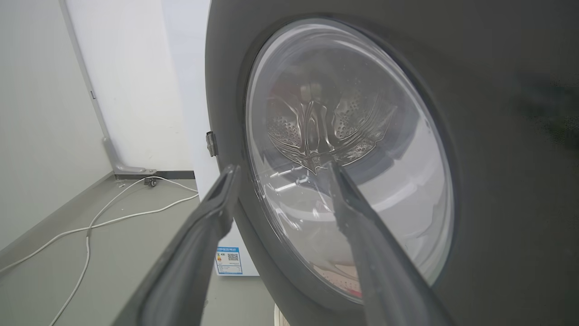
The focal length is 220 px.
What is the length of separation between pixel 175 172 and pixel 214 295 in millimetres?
758

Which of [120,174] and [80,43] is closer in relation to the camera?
[80,43]

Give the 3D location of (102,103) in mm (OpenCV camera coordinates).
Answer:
(-870, -250, 1020)

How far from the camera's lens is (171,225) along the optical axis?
2.904 ft

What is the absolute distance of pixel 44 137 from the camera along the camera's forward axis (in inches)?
31.74

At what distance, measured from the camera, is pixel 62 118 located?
2.858 ft

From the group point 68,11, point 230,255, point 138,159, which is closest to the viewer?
point 230,255

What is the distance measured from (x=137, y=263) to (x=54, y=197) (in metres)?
0.49

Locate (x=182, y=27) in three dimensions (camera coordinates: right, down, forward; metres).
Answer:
(-0.181, -0.222, 0.375)

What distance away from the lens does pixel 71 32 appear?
34.33 inches

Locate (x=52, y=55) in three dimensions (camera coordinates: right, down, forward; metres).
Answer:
(-0.918, -0.395, 0.814)

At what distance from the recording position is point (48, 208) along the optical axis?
2.702 feet

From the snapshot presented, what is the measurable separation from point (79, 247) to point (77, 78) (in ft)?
2.30

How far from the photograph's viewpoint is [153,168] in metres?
1.17

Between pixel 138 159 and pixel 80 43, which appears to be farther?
pixel 138 159

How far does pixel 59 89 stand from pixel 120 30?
340 mm

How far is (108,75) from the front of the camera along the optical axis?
0.96m

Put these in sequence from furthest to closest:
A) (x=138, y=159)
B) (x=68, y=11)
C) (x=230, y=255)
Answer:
(x=138, y=159)
(x=68, y=11)
(x=230, y=255)

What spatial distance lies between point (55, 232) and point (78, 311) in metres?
0.45

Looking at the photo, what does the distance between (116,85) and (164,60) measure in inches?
10.52

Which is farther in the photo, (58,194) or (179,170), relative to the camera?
(179,170)

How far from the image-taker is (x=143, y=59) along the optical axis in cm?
93.3

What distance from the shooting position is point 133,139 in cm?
109.8
